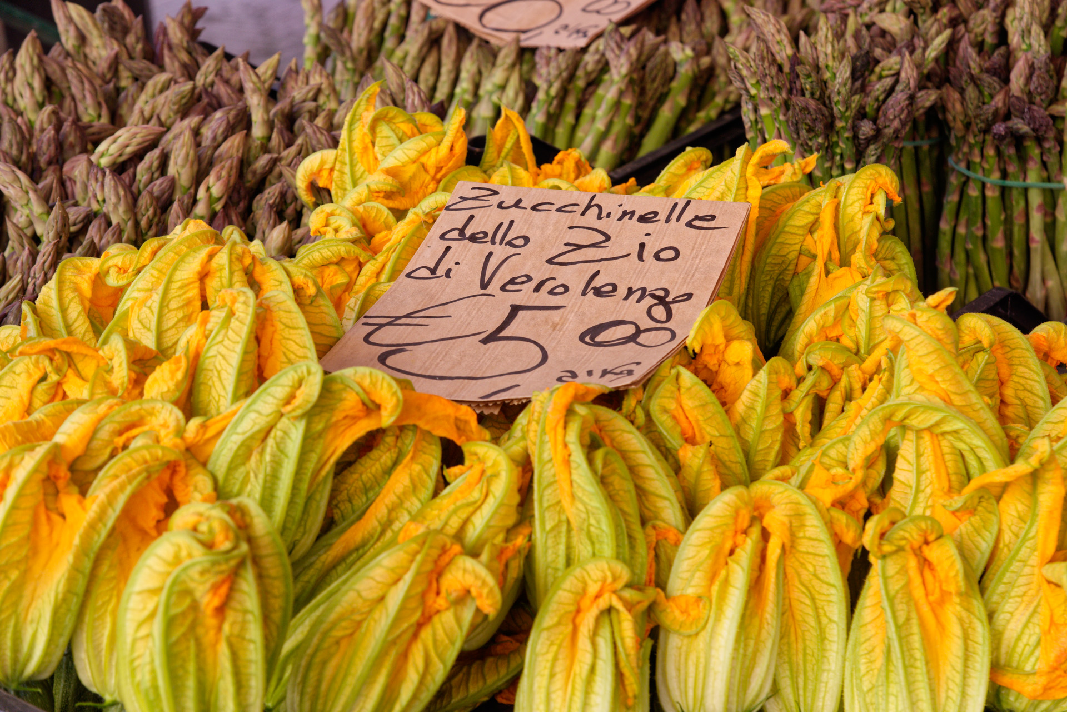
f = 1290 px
Say the depth of the zucchini flower at (126,552).
[A] 225 mm
[B] 443 mm
[C] 115 mm
[D] 869 mm
Answer: [B] 443 mm
From this vantage point, how far off is the brown cardboard at (547,290)?
[A] 557 mm
[B] 378 mm
[C] 256 mm
Answer: [A] 557 mm
Which one is more distant from the lens: the spot at pixel (20,524) or the spot at pixel (873,74)?
[A] the spot at pixel (20,524)
[B] the spot at pixel (873,74)
Answer: [B] the spot at pixel (873,74)
Let me know the depth of the spot at pixel (67,314).
[A] 940 mm
[B] 559 mm
Answer: [B] 559 mm
What depth would a depth sensor at the camera report for the spot at pixel (536,349)?
[A] 259 mm
[B] 527 mm
Answer: [B] 527 mm
